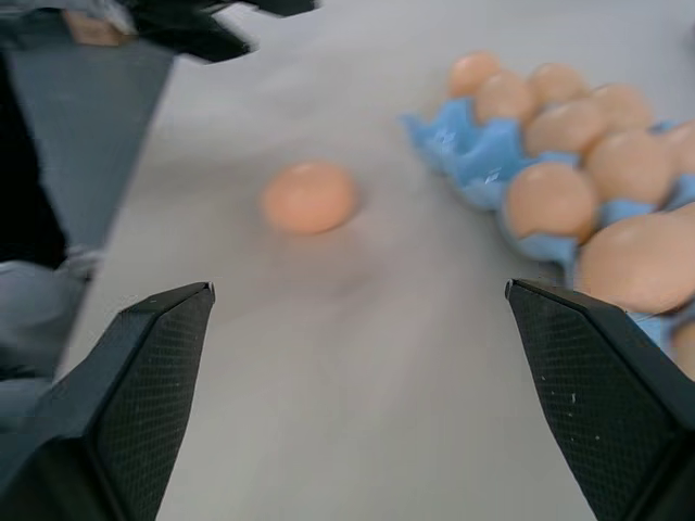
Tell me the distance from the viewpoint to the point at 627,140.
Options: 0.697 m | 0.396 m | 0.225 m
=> 0.225 m
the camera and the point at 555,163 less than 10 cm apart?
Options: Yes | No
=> No
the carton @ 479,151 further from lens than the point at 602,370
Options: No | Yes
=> Yes
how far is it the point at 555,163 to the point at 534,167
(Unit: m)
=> 0.010 m
